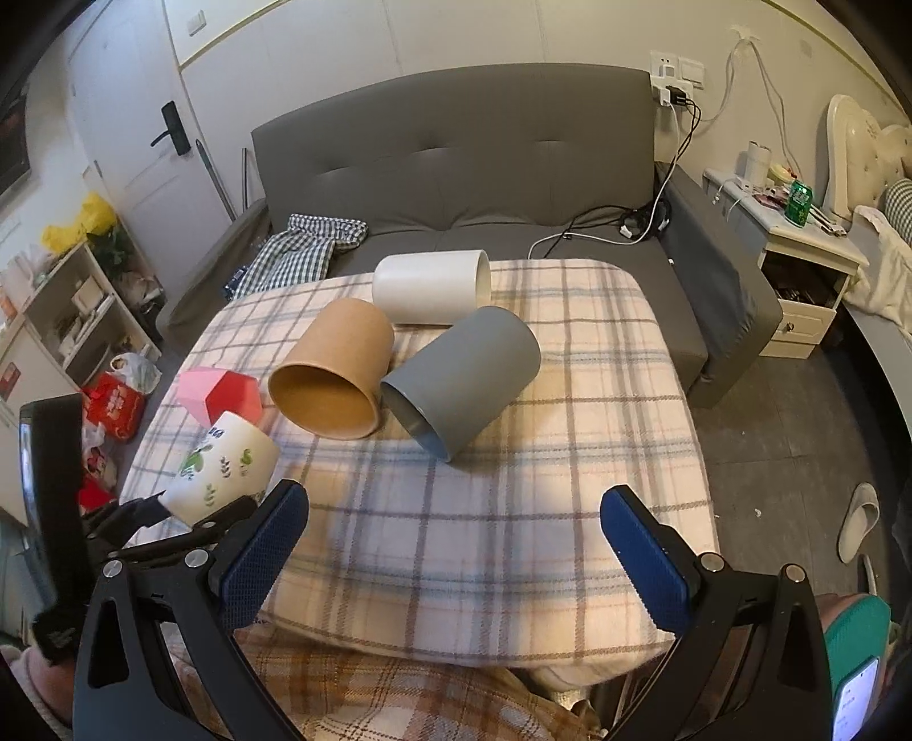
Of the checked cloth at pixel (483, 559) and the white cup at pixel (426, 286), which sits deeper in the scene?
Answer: the white cup
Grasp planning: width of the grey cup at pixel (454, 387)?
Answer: 7 cm
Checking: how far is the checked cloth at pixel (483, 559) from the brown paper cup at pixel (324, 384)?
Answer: 19 cm
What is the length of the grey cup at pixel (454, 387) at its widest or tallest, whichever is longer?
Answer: 12 cm
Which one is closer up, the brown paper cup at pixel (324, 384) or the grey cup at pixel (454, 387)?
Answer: the grey cup
